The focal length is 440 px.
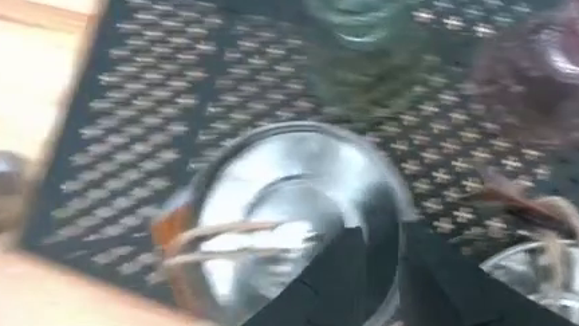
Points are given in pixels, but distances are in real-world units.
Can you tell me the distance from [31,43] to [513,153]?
0.44 meters

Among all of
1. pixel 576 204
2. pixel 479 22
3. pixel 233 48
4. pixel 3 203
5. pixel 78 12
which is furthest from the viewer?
pixel 78 12

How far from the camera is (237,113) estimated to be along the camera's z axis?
0.790 feet

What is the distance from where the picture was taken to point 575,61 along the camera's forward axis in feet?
0.45

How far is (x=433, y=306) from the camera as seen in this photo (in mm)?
73

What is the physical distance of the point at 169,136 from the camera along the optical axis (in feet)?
0.81

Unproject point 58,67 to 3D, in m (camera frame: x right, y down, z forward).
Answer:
(-0.215, -0.089, 0.434)

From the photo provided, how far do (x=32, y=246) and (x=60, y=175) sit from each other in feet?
0.14

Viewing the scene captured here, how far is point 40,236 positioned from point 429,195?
215mm

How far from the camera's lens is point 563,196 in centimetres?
19.9

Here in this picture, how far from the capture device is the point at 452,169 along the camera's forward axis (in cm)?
21.1

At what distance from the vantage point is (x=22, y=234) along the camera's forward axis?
0.861 feet

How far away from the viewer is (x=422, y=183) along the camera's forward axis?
214mm

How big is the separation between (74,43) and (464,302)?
45.5 cm

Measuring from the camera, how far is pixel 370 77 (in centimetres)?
22.6

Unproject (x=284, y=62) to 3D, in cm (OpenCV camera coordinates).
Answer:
(-0.2, -5.4, 23.8)

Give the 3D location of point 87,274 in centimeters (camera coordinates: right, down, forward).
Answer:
(-10.9, 6.1, 25.0)

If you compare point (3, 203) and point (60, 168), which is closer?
point (60, 168)

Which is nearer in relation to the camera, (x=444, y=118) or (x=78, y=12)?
(x=444, y=118)

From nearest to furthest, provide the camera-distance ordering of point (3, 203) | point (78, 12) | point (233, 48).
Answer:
point (233, 48)
point (3, 203)
point (78, 12)

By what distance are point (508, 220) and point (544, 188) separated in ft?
0.08

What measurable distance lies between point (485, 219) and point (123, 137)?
200 mm
